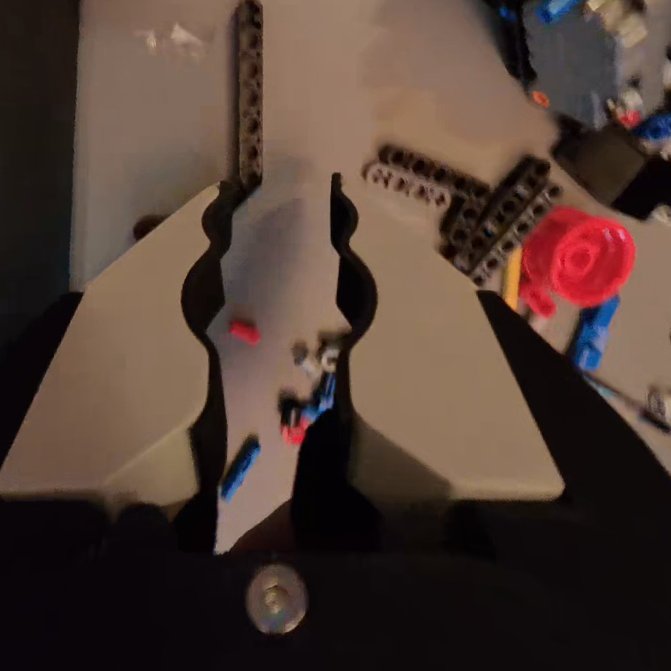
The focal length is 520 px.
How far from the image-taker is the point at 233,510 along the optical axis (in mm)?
215

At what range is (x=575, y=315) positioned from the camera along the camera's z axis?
217 mm

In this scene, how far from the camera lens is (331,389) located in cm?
19.9

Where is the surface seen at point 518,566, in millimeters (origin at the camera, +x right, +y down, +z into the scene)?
(19, 23, 64)

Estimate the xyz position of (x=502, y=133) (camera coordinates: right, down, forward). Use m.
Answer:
(0.057, -0.071, 0.176)

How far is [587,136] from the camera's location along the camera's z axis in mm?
179

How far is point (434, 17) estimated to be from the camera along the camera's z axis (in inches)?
5.97

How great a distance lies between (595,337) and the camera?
0.221 metres

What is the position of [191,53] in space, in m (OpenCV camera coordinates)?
(-0.043, -0.084, 0.138)

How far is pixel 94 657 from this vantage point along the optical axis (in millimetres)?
50

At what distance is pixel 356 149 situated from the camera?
16.5 cm

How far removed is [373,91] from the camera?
0.157 meters
